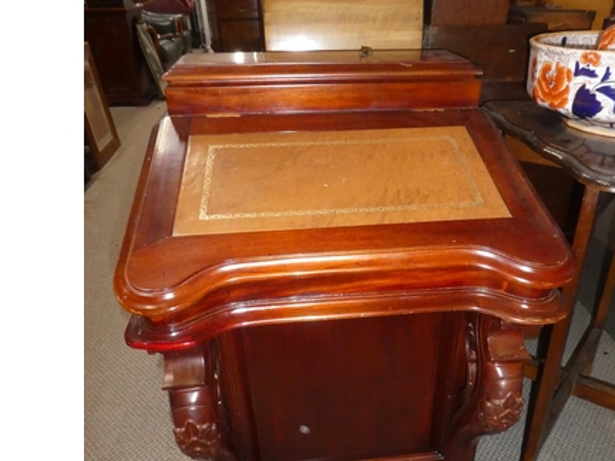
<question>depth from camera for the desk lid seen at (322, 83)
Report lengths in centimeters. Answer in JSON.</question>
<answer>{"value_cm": 120.0}</answer>
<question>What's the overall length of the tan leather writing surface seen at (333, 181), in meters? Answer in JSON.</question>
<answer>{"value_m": 0.451}</answer>
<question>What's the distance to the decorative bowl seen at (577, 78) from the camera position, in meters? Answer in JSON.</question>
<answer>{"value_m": 1.154}</answer>
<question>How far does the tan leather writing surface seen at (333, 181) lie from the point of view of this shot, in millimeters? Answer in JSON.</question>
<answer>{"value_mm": 1058}</answer>
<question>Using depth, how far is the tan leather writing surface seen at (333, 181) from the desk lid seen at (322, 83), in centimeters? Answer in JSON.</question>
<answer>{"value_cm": 23.8}</answer>
